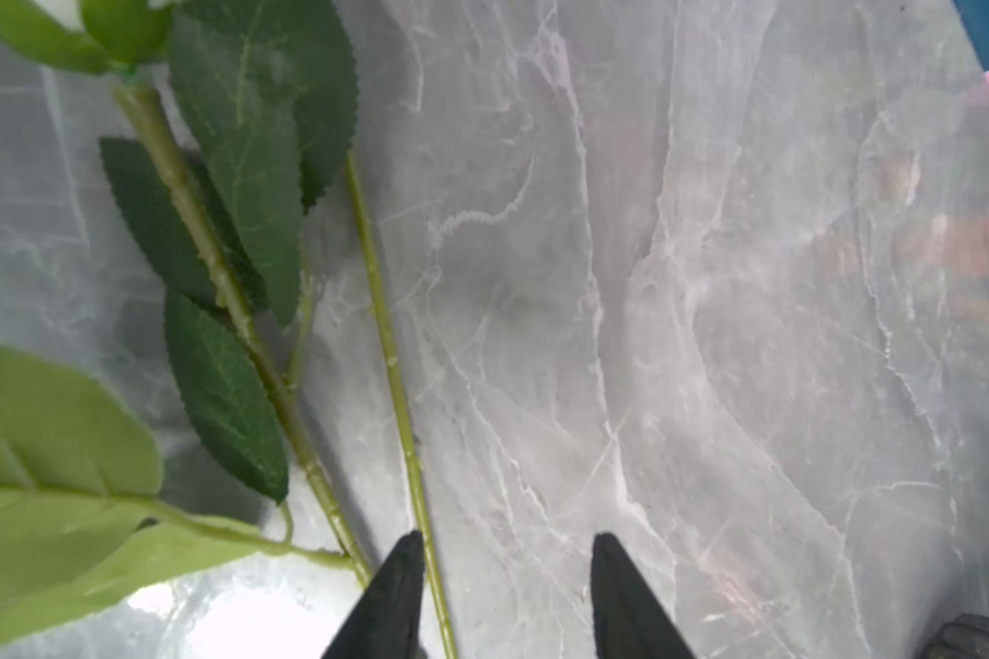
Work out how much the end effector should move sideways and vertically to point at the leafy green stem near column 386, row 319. 38 millimetres to the left / 28 millimetres up
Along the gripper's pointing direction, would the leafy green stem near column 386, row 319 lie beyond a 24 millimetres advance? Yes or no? Yes
